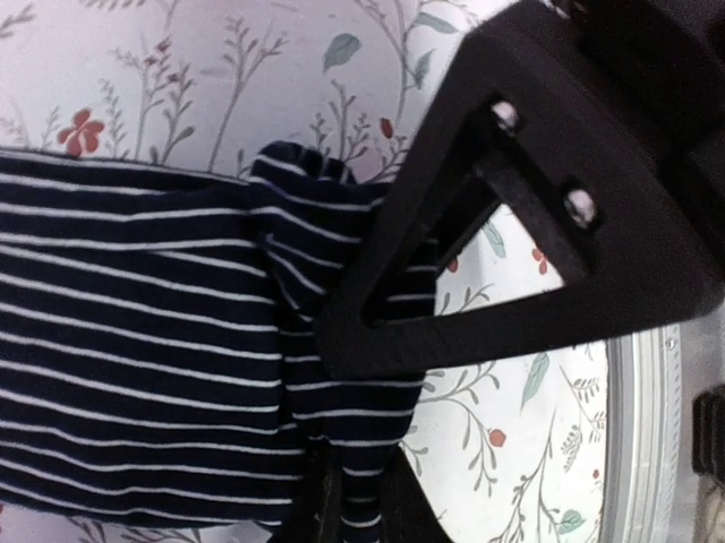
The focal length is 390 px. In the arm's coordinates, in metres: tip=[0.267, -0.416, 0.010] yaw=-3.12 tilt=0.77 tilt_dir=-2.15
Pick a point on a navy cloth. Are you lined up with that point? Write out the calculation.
Navy cloth: at (170, 396)
Where the gripper would land, going straight down: (360, 460)
Offset right in the image ~ -0.048 m
Offset up in the image ~ 0.019 m
Image right, in the arm's axes = (cos(yaw), sin(yaw)) = (cos(-3.12), sin(-3.12)) = (-1.000, -0.022)
Image up, in the arm's axes = (-sin(yaw), cos(yaw)) = (0.022, -1.000)
Move = offset right * image right + offset up * image up = -0.048 * (-1.000, -0.022) + 0.019 * (0.022, -1.000) = (0.048, -0.018) m
Target = tip + move = (0.267, -0.416) + (0.048, -0.018) = (0.315, -0.434) m
Distance to move = sqrt(0.048**2 + (-0.018)**2) = 0.051 m
Lined up (within 0.02 m)? 0.051 >= 0.02, so no
